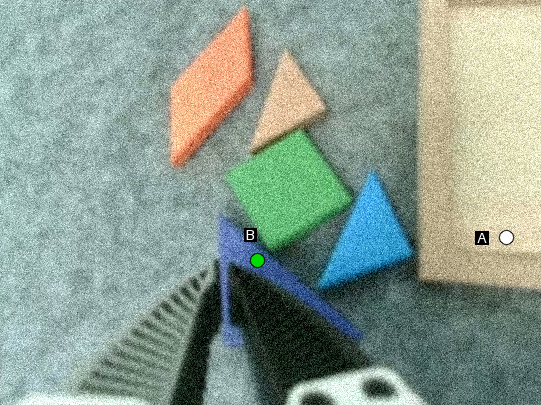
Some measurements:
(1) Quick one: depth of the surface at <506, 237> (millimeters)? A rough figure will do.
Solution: Roughly 141mm.
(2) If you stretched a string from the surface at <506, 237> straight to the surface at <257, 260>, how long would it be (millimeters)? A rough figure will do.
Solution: Roughly 84mm.
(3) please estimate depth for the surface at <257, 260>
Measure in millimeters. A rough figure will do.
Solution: Roughly 139mm.
